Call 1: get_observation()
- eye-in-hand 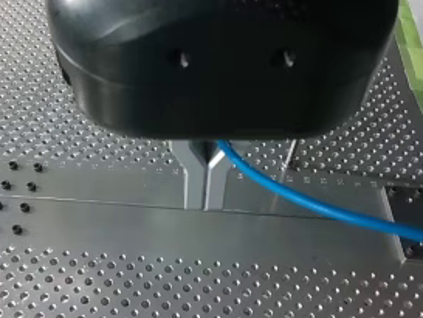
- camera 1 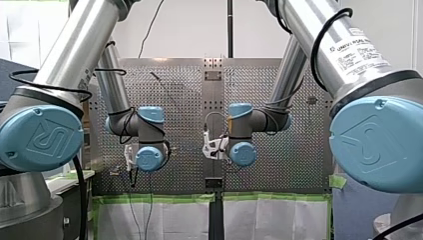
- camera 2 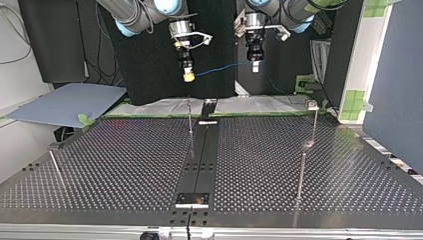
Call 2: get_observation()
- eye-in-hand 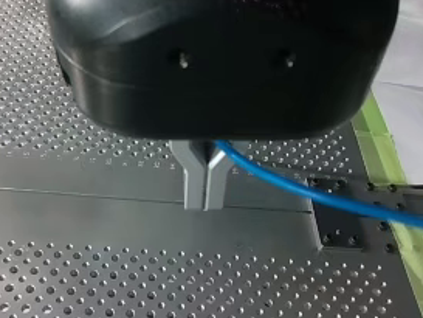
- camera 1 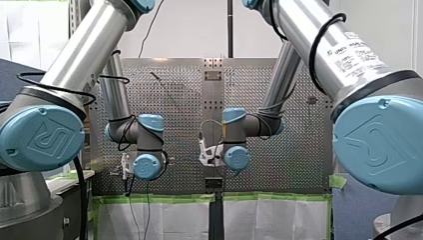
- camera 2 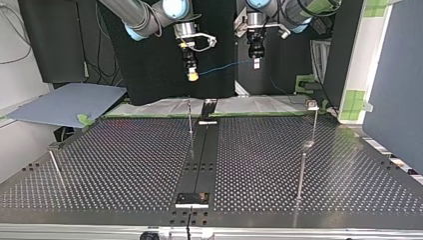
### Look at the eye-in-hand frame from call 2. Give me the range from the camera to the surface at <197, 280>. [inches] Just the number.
19.2

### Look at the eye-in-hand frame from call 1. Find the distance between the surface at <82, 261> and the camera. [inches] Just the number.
18.8

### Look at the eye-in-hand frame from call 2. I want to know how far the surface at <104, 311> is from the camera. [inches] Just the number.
17.6

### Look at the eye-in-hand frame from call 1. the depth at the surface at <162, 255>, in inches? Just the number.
19.4

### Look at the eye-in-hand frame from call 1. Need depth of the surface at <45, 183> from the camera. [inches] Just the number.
21.4

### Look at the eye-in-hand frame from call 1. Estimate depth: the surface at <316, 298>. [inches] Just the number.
18.8

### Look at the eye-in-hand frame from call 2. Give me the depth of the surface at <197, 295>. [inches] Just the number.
18.7

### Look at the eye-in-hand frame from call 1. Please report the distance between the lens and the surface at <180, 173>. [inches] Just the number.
22.6

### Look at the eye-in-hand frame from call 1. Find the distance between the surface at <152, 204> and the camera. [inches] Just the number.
21.1

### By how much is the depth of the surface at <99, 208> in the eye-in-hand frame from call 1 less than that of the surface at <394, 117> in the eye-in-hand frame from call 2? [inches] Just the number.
7.6

